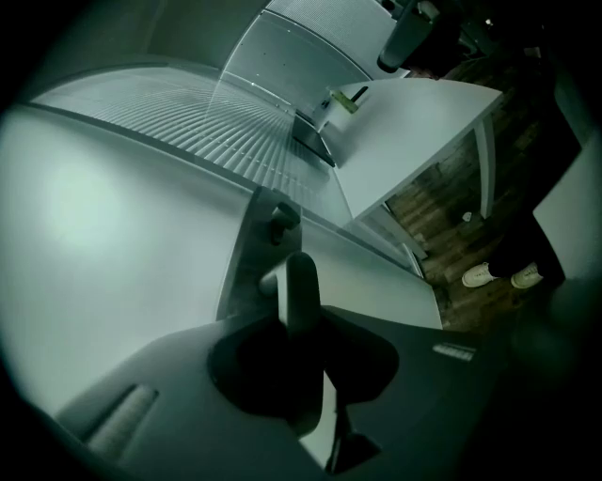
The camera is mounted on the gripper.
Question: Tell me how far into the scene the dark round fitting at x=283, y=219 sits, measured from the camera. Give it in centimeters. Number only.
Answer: 14.1

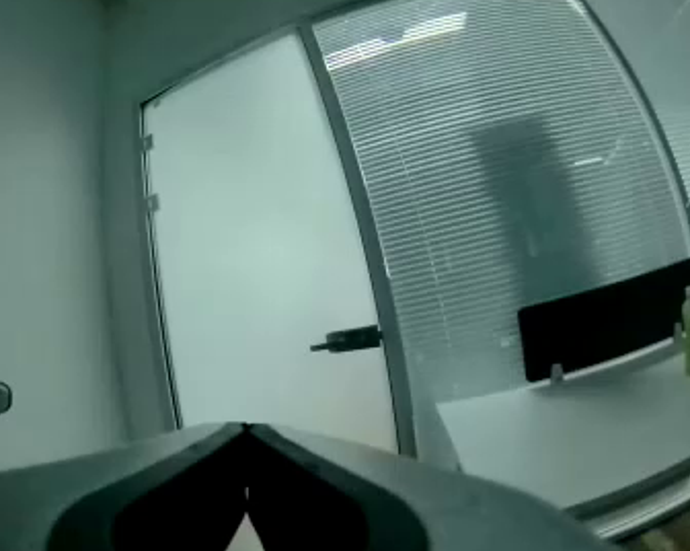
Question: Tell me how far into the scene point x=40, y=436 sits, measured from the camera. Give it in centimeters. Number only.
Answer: 69.5

